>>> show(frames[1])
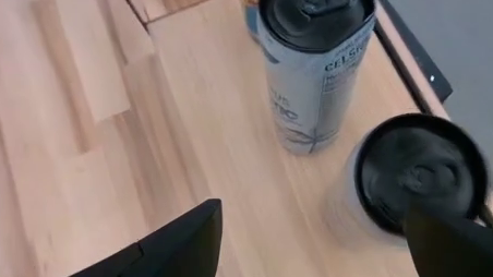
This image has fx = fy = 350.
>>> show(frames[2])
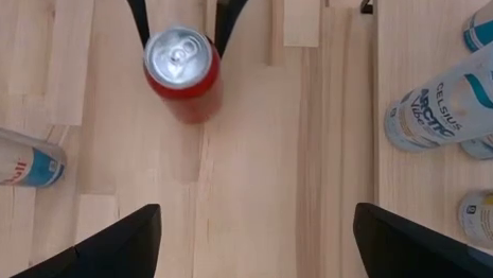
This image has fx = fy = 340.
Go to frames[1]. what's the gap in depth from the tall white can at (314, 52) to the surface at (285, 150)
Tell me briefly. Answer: Approximately 5.8 inches.
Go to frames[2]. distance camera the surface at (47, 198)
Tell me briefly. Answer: About 14.7 inches.
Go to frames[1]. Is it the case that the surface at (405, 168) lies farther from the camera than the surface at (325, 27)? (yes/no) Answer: no
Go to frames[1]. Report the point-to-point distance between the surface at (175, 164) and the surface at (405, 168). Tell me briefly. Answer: Somewhere around 10.3 inches.
